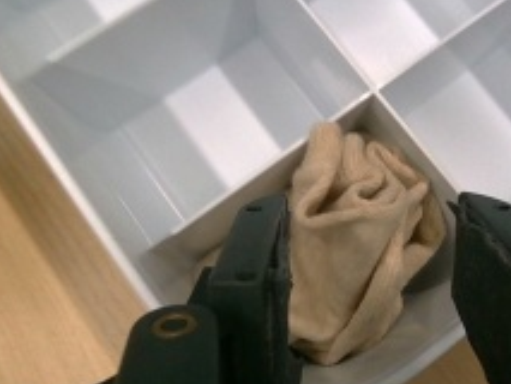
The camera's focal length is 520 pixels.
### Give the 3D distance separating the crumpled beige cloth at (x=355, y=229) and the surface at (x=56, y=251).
12.4 centimeters.

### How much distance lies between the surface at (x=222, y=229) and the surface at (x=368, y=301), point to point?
5.2 centimeters.

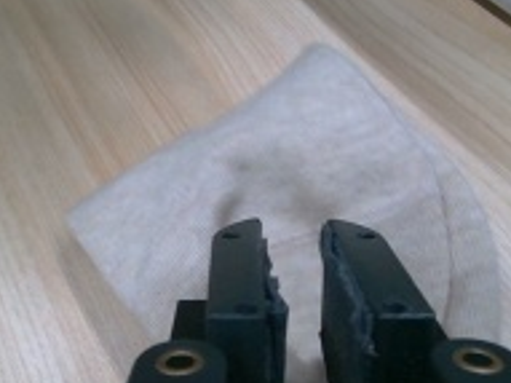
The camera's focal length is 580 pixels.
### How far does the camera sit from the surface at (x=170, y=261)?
12.3 centimeters.

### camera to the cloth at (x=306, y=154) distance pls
12.6 centimeters.

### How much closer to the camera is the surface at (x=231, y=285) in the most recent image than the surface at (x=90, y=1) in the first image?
14.8 centimeters.

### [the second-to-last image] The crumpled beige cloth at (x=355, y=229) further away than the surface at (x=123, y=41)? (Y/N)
N.

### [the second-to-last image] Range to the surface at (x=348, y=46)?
21.0 centimeters.

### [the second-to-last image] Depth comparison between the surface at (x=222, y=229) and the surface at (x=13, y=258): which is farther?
The surface at (x=13, y=258).

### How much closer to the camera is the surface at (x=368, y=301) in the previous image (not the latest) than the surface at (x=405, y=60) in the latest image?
5.8 centimeters.

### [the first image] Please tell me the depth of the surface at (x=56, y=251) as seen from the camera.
20.4 centimeters.

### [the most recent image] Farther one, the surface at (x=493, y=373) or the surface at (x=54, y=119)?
The surface at (x=54, y=119).

